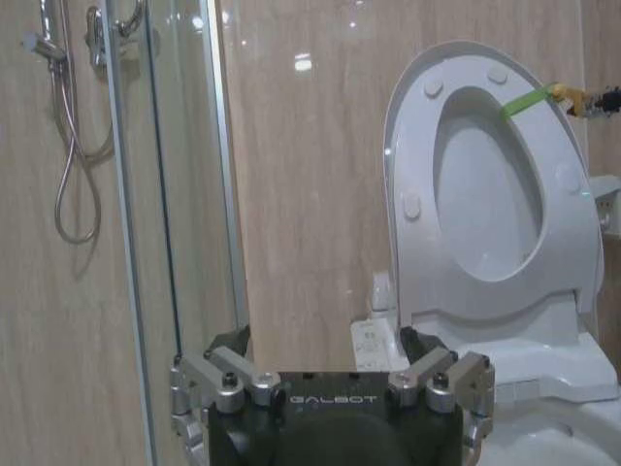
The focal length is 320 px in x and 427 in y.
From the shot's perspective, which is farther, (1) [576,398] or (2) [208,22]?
(2) [208,22]

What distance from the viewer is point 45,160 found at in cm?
100.5

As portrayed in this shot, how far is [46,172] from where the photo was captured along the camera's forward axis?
1005 mm

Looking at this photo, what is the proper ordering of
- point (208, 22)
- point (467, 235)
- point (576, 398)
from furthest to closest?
point (208, 22)
point (467, 235)
point (576, 398)

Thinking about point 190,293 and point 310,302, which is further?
point 310,302

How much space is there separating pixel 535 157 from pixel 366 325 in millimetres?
426

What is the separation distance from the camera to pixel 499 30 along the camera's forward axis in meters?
0.95

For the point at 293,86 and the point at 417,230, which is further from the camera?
the point at 293,86

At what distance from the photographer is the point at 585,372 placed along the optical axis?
0.53 meters

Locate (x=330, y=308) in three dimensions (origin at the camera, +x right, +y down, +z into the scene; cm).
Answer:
(5.9, 16.7, 96.1)

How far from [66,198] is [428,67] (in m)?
1.10

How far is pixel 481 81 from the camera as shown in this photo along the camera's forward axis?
0.63 meters

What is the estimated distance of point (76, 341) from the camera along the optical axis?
3.255 feet

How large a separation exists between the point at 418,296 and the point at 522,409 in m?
0.23

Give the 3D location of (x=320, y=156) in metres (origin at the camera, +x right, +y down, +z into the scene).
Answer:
(0.030, -0.183, 0.980)

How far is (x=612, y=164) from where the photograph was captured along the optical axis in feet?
2.94

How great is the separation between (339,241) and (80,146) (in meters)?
0.84

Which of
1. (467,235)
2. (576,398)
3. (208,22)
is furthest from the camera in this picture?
(208,22)

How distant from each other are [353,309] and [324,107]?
47.6 centimetres

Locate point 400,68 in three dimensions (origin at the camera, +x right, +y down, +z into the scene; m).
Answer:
(0.275, -0.385, 0.965)

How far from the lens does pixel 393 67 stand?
96.8cm

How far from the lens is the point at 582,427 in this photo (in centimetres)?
53.8

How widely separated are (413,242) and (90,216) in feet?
3.22
